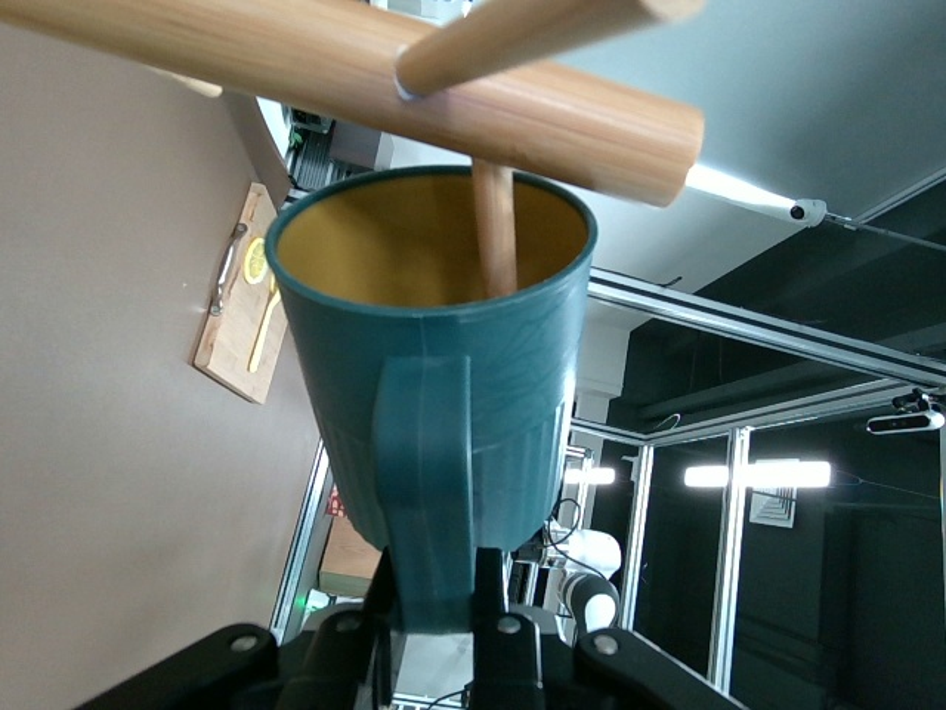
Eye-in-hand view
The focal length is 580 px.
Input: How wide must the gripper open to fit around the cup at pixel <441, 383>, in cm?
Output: The width of the cup at pixel <441, 383> is 6.4cm.
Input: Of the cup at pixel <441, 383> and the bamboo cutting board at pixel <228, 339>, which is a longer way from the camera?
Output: Looking at the cup at pixel <441, 383> and the bamboo cutting board at pixel <228, 339>, the one further back is the bamboo cutting board.
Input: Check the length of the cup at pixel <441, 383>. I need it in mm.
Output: The overall length of the cup at pixel <441, 383> works out to 107mm.
